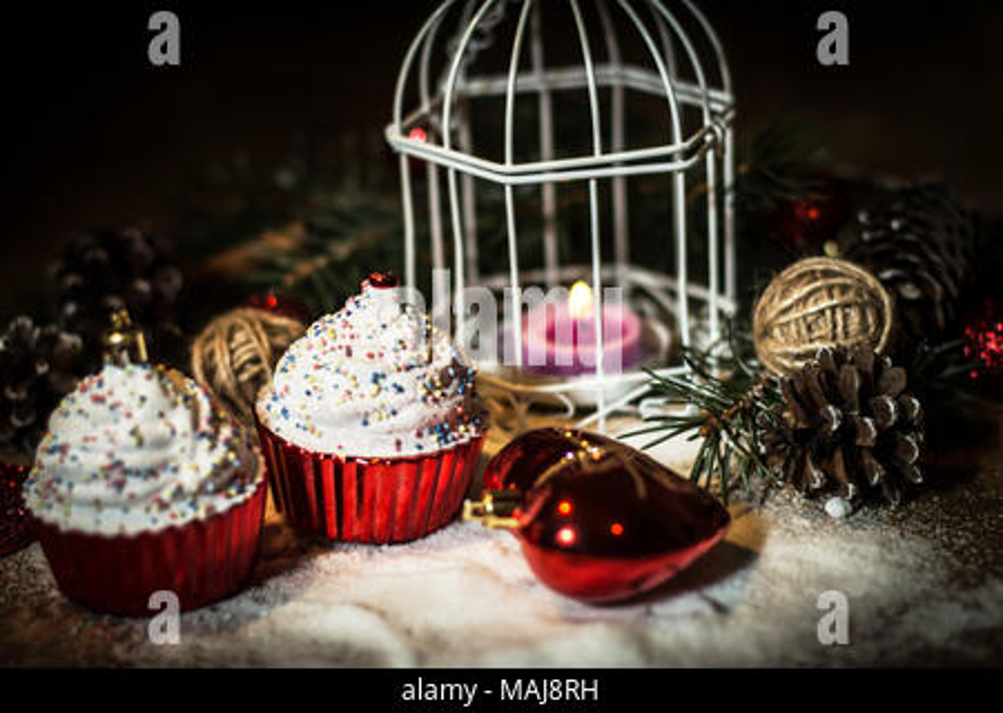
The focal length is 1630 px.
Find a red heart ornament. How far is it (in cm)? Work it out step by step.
Pixel: (596, 513)
Edges: (484, 480), (709, 547)
Apparent span = √((709 - 484)² + (547 - 480)²) = 235 px
True span ≈ 6.3 cm
Distance = focal length · true span / apparent span = 1630 · 6.3 / 235 = 43.7 cm
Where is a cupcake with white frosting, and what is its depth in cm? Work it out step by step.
Pixel: (371, 422)
Edges: (359, 540), (384, 277)
Apparent span = √((384 - 359)² + (540 - 277)²) = 264 px
True span ≈ 7.6 cm
Distance = focal length · true span / apparent span = 1630 · 7.6 / 264 = 46.9 cm
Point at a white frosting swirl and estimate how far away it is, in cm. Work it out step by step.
Pixel: (139, 455)
Edges: (34, 466), (252, 446)
Apparent span = √((252 - 34)² + (466 - 446)²) = 219 px
True span ≈ 5.8 cm
Distance = focal length · true span / apparent span = 1630 · 5.8 / 219 = 43.2 cm
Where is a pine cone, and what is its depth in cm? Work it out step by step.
Pixel: (917, 255)
Edges: (899, 190), (937, 335)
Apparent span = √((937 - 899)² + (335 - 190)²) = 150 px
True span ≈ 5.0 cm
Distance = focal length · true span / apparent span = 1630 · 5.0 / 150 = 54.3 cm
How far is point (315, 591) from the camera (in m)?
0.455
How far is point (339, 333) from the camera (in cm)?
47.2
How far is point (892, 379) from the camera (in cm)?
47.0
